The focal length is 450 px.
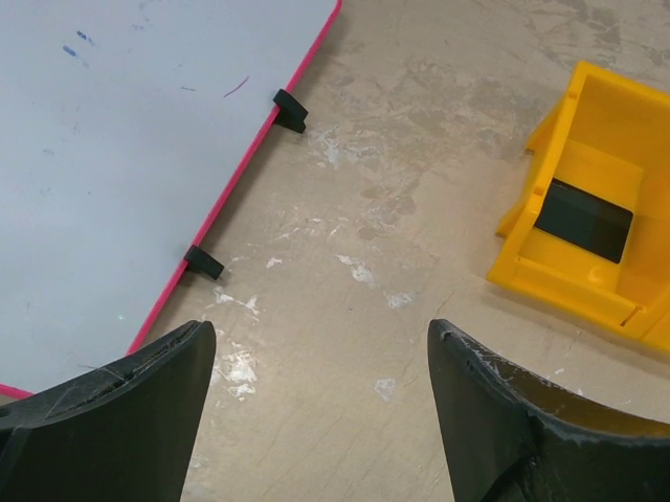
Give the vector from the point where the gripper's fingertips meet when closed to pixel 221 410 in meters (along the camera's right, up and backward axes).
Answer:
(-0.079, -0.092, -0.186)

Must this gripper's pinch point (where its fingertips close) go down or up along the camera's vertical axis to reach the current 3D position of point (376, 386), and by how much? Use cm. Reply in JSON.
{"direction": "down", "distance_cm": 7.7}

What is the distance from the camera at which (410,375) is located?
1.127 ft

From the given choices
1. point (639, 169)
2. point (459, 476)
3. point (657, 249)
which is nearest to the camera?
point (459, 476)

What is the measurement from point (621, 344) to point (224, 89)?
0.373 metres

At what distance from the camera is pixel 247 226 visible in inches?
14.94

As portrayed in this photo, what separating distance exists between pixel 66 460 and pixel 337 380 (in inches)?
11.23

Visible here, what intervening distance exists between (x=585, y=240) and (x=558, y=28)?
234 millimetres

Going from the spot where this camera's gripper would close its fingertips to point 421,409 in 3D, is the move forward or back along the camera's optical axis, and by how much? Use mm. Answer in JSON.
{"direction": "forward", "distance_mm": 188}

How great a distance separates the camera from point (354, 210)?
1.267ft

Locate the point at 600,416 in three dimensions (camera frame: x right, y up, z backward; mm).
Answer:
(42, -26, -70)

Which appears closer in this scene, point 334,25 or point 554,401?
point 554,401

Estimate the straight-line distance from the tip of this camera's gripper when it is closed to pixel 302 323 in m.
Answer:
0.210

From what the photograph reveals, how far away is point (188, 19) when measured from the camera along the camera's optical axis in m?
0.327

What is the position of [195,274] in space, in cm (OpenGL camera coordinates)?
(-11.3, -1.9, -36.5)

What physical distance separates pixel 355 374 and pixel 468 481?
0.245m

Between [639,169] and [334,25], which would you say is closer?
[639,169]

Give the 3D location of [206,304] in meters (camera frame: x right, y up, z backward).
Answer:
(-0.102, -0.043, -0.358)

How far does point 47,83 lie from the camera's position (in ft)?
0.904

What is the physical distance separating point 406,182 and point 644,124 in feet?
0.636

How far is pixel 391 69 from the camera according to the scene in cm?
43.4

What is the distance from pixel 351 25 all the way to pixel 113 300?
34.1 centimetres

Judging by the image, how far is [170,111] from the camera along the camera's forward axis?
32.4 centimetres

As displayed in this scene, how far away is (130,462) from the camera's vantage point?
0.088 meters

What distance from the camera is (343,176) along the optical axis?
0.396m

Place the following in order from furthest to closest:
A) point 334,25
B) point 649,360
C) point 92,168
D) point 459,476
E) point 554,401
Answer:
point 334,25 → point 649,360 → point 92,168 → point 459,476 → point 554,401

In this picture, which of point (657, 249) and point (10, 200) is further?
point (657, 249)
